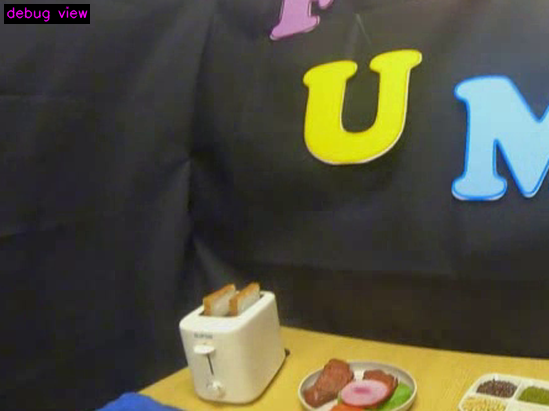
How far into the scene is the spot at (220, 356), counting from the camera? ~24.3 inches
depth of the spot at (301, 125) ~40.7 inches
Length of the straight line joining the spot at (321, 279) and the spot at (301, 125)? ~17.6 inches
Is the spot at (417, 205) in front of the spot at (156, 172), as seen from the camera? Yes
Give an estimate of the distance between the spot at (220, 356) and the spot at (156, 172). ~31.2 inches
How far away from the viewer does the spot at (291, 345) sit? ~35.9 inches
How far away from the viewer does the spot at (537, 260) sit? ~26.0 inches
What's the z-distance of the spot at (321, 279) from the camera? ~39.0 inches
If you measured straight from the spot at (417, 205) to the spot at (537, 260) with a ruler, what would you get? ~11.4 inches
